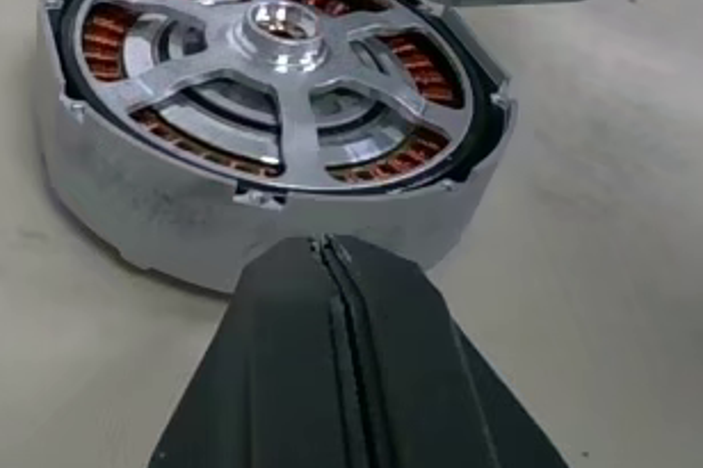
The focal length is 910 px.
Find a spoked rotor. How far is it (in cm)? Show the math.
Location: (284, 60)
Endpoints: (77, 21), (471, 120)
Size in pixels = √((471 − 77)² + (120 − 21)²) = 406 px
Actual size ≈ 7.6 cm
Depth = focal length × actual size ÷ size in pixels = 910 × 7.6 ÷ 406 = 17.0 cm
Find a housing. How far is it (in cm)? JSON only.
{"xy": [263, 124], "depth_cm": 15.9}
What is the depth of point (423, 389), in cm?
6.7
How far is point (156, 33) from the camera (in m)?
0.171
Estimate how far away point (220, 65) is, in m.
0.164
